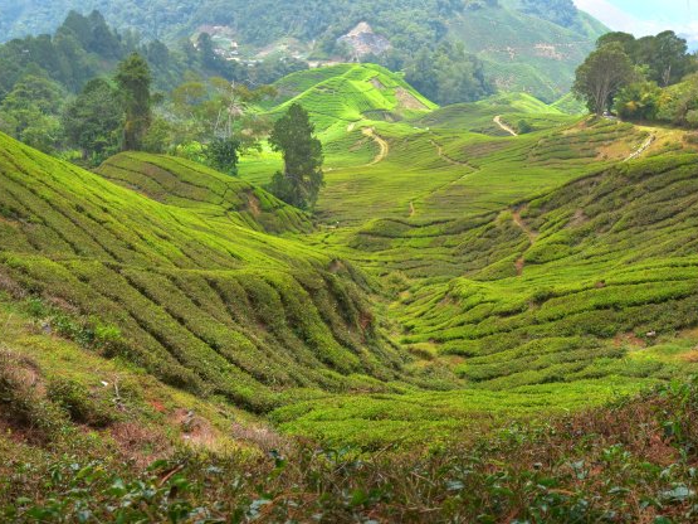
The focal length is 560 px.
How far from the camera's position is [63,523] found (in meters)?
5.51

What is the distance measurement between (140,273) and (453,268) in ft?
148

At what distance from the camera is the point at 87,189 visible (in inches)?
1654

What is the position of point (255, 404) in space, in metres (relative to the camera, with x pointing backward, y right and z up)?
(-20.26, -3.37, -5.19)

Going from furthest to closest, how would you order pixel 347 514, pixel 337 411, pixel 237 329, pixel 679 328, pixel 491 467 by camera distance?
pixel 679 328, pixel 237 329, pixel 337 411, pixel 491 467, pixel 347 514

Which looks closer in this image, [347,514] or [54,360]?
[347,514]

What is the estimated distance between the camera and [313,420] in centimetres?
1932

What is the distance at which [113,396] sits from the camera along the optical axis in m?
15.3

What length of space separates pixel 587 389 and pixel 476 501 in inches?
865

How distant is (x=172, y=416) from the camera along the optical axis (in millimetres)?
16158

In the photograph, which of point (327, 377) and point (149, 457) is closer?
point (149, 457)

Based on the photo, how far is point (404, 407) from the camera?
21189 mm

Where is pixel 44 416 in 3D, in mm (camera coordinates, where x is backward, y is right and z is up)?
(-12644, -6831, -3462)

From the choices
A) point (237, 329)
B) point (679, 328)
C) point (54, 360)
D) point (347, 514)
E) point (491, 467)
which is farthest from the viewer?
point (679, 328)

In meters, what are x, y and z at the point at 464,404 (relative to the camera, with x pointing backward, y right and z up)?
(-23.33, 4.89, -6.03)

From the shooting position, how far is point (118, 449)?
13.0 m

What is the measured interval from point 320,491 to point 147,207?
149ft

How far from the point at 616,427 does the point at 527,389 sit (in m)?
18.9

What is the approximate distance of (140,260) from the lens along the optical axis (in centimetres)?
3167

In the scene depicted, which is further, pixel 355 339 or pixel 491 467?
pixel 355 339

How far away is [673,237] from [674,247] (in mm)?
2999

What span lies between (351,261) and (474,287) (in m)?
23.1

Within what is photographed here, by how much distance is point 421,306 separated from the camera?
53.2 metres
